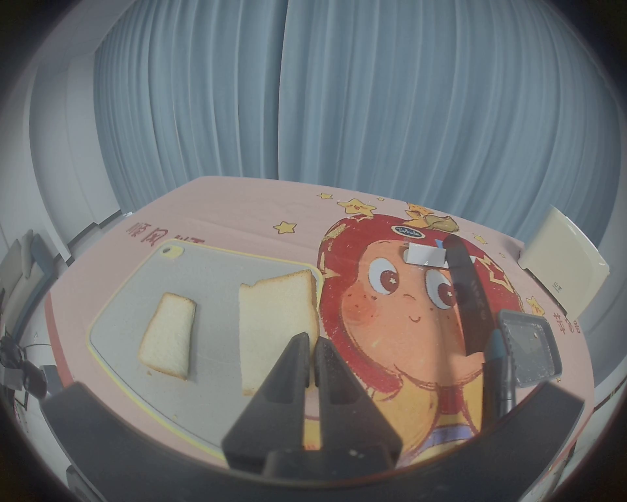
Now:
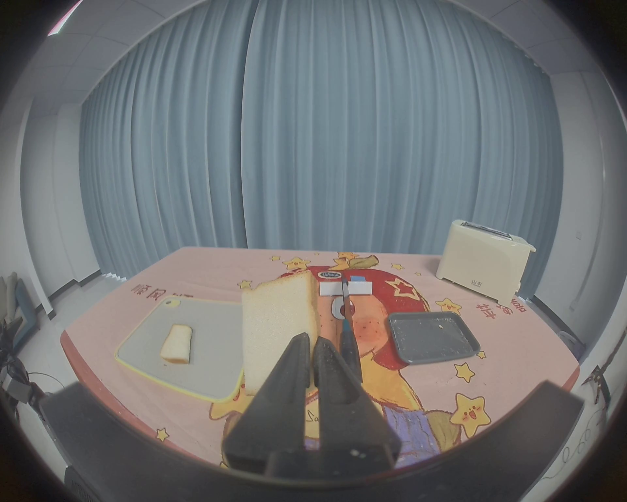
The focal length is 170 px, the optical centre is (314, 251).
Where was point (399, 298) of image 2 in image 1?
[495, 285]
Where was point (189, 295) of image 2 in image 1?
[198, 240]
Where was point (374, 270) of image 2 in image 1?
[458, 237]
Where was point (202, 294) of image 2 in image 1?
[218, 240]
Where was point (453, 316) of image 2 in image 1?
[542, 323]
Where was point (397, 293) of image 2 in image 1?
[492, 278]
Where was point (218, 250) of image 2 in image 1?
[246, 180]
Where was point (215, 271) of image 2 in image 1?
[240, 205]
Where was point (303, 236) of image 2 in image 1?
[345, 179]
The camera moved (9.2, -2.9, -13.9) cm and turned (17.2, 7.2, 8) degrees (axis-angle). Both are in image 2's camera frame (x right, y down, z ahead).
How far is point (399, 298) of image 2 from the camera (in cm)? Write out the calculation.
Same point in image 1: (495, 285)
Lens distortion: too large to triangulate
Estimated depth ≈ 34.7 cm
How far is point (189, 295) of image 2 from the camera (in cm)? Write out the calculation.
Same point in image 1: (198, 240)
Lens distortion: too large to triangulate
Estimated depth ≈ 33.8 cm
